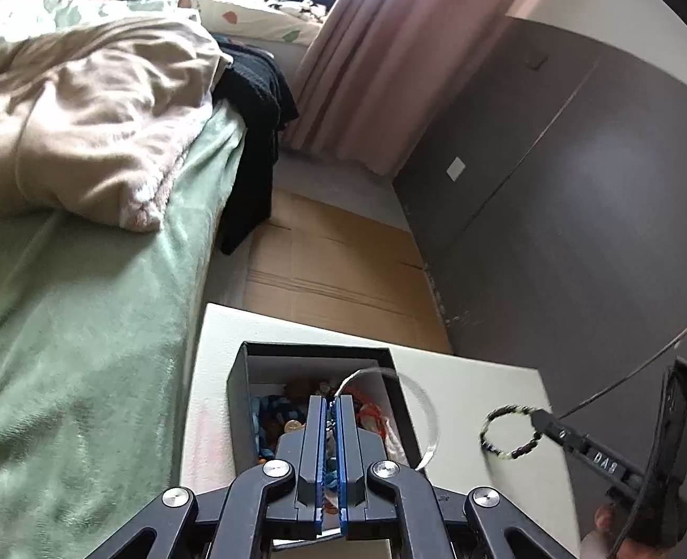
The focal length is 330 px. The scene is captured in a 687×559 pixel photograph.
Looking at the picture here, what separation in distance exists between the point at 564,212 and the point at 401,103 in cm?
91.6

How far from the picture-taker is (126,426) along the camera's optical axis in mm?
157

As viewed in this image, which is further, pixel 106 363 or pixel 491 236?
pixel 491 236

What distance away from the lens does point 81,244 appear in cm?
21.8

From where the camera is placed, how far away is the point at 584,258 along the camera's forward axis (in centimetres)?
67.2

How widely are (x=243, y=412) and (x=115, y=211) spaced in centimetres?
21.0

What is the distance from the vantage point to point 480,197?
1092 mm

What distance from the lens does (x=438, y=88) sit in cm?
126.1

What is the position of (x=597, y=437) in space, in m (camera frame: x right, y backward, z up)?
(0.587, -0.502, -0.331)

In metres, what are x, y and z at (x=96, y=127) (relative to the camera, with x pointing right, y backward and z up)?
(-0.251, -0.238, 0.170)

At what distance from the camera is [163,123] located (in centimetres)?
36.7

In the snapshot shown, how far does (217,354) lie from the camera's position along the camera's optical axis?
22.3cm

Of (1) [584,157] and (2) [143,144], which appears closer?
(2) [143,144]

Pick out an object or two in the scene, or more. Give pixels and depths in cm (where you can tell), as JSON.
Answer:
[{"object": "thin silver hoop bangle", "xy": [430, 418]}, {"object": "dark wall", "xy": [590, 218], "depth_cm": 66.9}, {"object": "green sheet", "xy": [37, 324]}, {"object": "open black box", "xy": [316, 347], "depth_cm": 20.1}, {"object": "floor", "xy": [327, 255], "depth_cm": 108.6}, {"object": "white table", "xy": [474, 392], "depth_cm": 32.0}]

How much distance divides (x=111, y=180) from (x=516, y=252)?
99.2 centimetres

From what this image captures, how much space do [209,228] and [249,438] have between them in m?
0.268

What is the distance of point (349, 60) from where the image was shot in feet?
3.840

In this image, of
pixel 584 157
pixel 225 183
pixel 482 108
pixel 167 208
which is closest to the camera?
pixel 167 208
